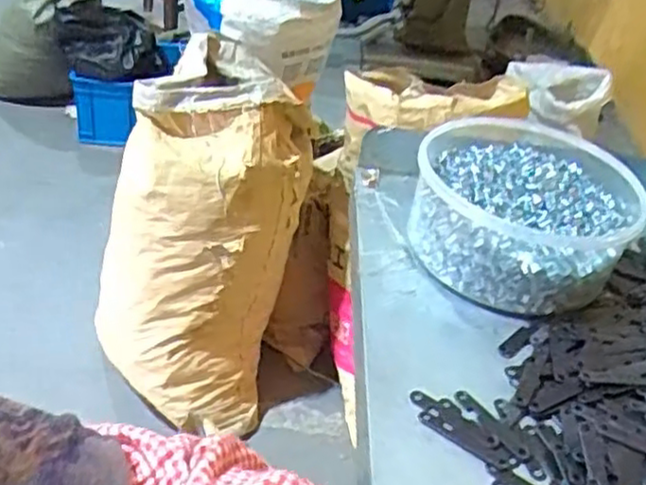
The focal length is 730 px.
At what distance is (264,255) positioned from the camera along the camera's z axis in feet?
4.228

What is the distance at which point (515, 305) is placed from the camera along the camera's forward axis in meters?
0.475

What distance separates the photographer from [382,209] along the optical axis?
0.565 m

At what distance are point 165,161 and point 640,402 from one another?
89.8cm

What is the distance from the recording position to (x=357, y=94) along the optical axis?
1.301 m

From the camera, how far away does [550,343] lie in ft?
1.500

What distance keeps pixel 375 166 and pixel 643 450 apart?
0.986 feet

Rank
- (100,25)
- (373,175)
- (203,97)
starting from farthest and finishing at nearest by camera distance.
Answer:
(100,25), (203,97), (373,175)

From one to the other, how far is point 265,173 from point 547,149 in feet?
2.262

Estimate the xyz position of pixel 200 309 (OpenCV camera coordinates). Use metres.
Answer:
(-0.210, 0.114, 1.255)

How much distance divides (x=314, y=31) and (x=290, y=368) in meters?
0.710

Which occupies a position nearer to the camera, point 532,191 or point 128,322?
point 532,191

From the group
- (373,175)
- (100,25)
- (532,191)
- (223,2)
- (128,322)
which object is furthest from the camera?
(100,25)

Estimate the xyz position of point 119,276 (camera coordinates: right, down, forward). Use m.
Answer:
(-0.378, 0.062, 1.354)

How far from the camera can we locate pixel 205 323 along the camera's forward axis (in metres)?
1.273

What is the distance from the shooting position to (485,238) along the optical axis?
0.468 metres

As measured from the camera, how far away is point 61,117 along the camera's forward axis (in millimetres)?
2402

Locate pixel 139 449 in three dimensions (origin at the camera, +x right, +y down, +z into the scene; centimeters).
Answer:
(-7.1, 8.0, 28.1)

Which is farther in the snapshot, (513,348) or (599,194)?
(599,194)

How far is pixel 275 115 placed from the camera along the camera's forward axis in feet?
4.014

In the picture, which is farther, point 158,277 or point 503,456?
point 158,277

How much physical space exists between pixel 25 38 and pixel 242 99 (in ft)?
3.814

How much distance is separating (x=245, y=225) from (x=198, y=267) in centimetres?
10.6
